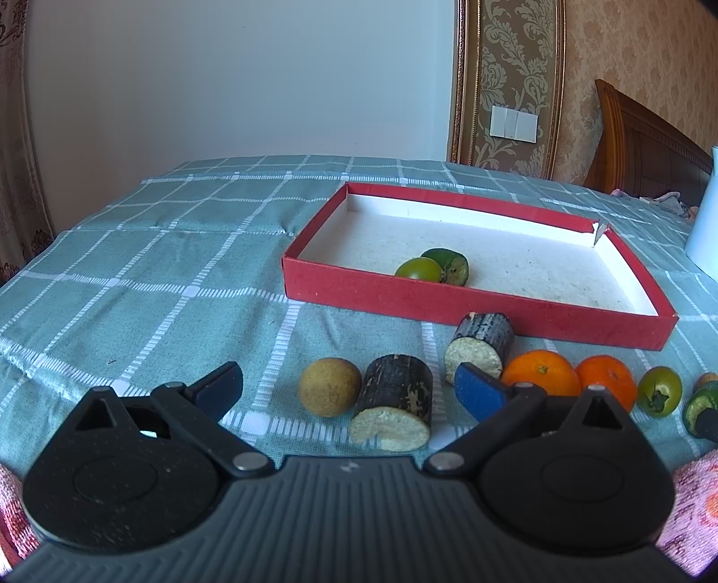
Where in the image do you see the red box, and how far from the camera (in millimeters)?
(448,305), 203 millimeters

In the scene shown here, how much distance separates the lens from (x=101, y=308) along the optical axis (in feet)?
0.71

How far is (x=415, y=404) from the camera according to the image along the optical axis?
0.13 metres

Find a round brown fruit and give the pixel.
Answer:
(330, 393)

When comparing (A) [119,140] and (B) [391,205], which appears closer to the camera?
(B) [391,205]

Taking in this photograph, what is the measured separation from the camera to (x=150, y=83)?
2.130 feet

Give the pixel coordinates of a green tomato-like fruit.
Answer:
(660,390)

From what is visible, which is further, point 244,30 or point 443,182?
point 244,30

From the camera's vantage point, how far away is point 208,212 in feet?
1.23

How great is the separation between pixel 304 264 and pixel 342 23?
0.78m

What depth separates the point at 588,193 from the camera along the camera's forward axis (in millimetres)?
564

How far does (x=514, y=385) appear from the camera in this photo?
0.319 ft

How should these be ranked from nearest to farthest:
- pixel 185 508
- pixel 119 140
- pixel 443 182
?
pixel 185 508 < pixel 443 182 < pixel 119 140

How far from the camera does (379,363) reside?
14.9 centimetres

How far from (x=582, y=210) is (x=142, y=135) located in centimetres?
103.6

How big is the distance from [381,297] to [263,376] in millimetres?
88

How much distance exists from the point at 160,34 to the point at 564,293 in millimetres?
1005

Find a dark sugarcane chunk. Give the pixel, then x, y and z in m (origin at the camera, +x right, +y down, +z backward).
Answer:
(395, 411), at (0.018, 0.050, -0.124)

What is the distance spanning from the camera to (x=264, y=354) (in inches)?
7.56

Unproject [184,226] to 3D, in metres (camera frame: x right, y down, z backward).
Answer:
(-0.189, -0.067, -0.346)

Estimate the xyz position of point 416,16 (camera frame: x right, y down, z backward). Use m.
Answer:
(0.174, -0.696, -0.651)
